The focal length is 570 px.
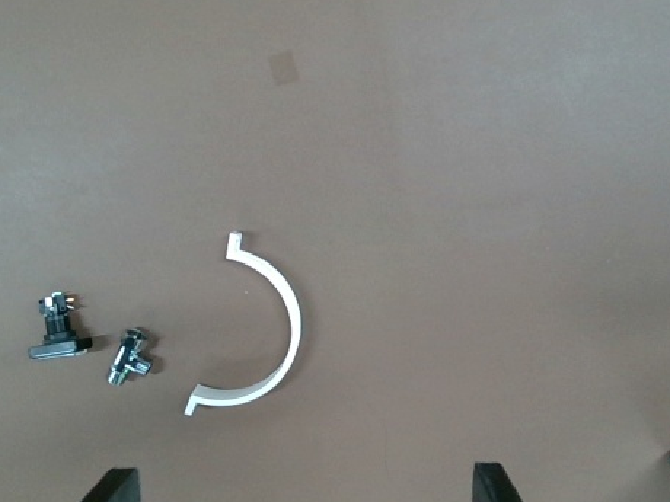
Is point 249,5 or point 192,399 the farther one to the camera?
point 192,399

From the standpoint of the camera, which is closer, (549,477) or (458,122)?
(458,122)

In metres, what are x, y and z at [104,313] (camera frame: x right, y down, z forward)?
(-0.239, 0.065, 0.586)

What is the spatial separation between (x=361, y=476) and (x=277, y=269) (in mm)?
242

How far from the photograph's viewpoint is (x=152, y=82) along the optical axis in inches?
21.85

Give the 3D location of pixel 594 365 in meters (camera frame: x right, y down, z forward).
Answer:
(0.271, 0.120, 0.577)

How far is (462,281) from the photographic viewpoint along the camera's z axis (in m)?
0.570

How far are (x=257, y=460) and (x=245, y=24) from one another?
0.446 meters

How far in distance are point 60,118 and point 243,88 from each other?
7.28 inches

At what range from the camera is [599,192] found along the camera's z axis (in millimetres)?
555

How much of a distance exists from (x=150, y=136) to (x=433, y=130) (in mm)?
278

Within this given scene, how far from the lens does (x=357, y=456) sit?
0.597 metres

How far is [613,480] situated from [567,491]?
5.1cm

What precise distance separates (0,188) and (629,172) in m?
0.629

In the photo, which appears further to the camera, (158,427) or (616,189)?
(158,427)

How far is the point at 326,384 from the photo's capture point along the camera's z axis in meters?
0.588

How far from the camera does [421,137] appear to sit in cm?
55.4

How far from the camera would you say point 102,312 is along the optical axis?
586 millimetres

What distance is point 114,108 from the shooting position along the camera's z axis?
55.9 centimetres

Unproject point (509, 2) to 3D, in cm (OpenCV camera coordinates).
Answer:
(16.5, -23.6, 53.5)

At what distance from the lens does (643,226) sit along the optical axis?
557 mm
